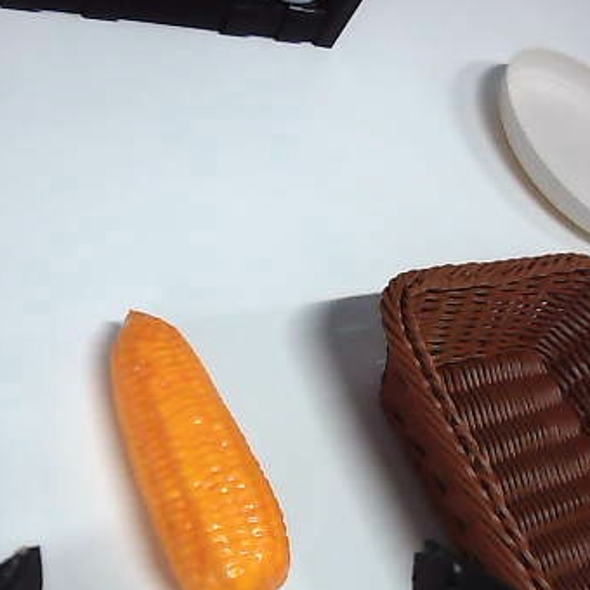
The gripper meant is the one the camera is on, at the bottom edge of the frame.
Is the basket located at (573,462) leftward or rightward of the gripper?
Right
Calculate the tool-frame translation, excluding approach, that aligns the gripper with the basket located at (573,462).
Right by 7.5 in, down by 4.2 in
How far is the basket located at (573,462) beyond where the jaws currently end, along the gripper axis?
11.3 in
